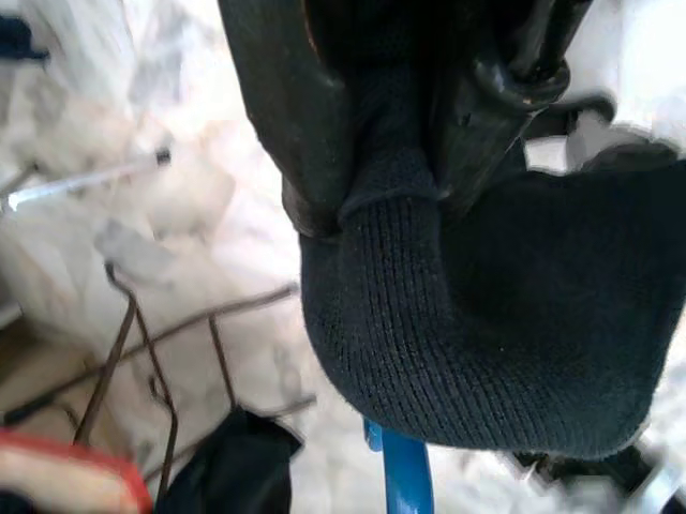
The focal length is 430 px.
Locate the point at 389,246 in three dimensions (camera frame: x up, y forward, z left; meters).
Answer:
(0.003, 0.063, -0.007)

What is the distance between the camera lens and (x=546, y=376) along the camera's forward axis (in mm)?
66

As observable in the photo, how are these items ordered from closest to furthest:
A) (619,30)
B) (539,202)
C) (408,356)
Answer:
(408,356) → (539,202) → (619,30)

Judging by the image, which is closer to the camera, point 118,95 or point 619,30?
point 619,30

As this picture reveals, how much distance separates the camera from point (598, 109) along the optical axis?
28.63 inches

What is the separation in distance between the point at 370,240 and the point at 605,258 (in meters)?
0.058

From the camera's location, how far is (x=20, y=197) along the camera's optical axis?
85.8cm

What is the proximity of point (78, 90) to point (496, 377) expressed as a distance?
3.953ft

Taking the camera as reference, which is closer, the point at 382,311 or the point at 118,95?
the point at 382,311

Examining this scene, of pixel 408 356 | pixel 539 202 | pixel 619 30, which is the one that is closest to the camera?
pixel 408 356

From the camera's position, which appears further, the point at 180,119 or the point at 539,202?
the point at 180,119

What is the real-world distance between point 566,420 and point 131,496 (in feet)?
1.682

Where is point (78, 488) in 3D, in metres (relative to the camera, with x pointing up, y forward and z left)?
(-0.246, 0.464, 0.291)

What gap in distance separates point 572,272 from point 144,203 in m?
1.164

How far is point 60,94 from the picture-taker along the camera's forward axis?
100.3 centimetres

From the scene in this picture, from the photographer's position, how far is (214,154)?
986 mm

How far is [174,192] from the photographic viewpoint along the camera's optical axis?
41.65 inches

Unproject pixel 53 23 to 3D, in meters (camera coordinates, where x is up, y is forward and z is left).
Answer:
(0.532, 0.930, 0.638)

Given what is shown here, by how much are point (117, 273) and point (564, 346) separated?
4.456 ft

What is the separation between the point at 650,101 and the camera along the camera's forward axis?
72.4 centimetres

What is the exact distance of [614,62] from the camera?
0.709 meters

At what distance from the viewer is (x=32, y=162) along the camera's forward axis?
1.114m

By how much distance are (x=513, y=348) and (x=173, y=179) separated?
109.2cm
